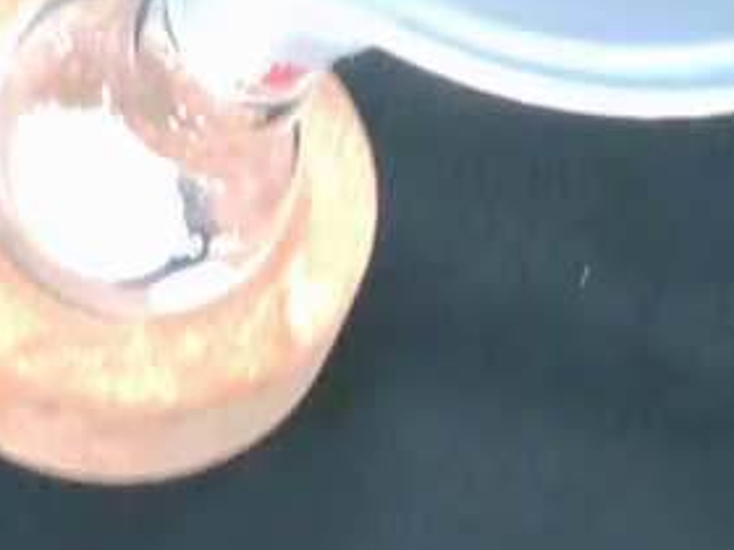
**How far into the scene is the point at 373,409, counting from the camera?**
~11 in

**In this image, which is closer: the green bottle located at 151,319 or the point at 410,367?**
No green bottle in this image

